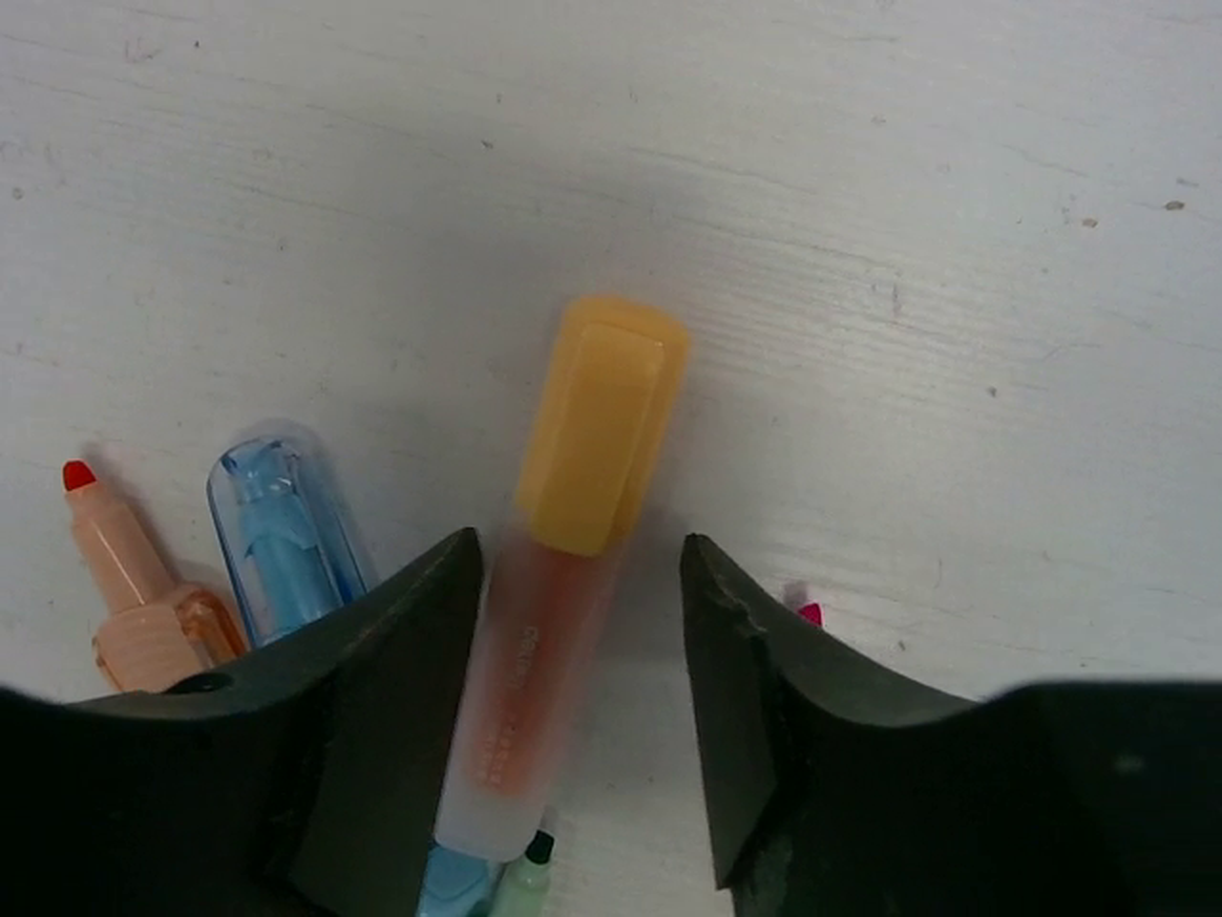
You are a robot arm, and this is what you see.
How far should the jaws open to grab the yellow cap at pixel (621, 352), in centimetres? The yellow cap at pixel (621, 352): about 2.2 cm.
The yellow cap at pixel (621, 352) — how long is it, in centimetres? I'd put the yellow cap at pixel (621, 352) at 4.6 cm.
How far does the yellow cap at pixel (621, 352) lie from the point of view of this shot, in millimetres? Close to 130 mm.
